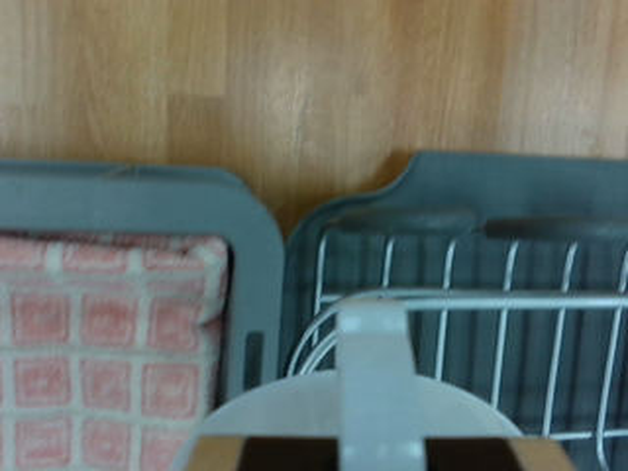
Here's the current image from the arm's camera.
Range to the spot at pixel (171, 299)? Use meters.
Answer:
About 0.201 meters
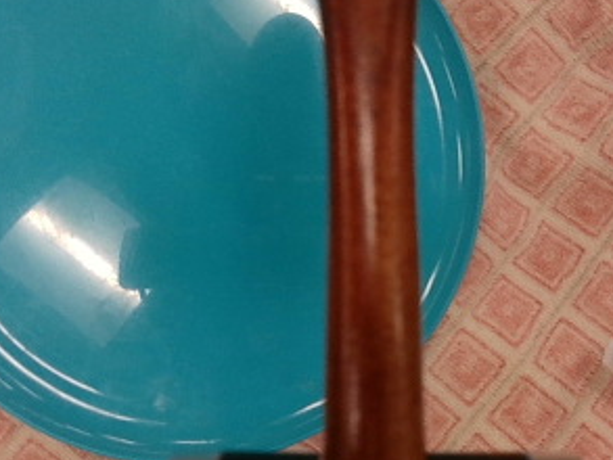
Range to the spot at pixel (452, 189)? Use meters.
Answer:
About 0.194 meters
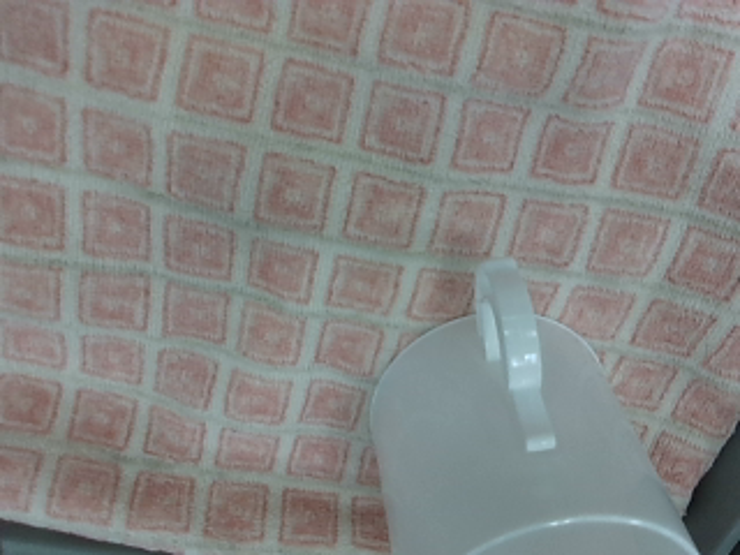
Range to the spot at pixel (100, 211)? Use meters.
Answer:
About 0.182 meters
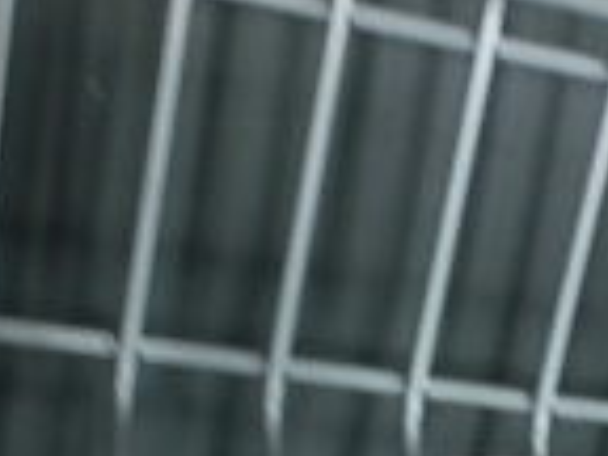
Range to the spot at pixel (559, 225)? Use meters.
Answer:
About 0.295 meters
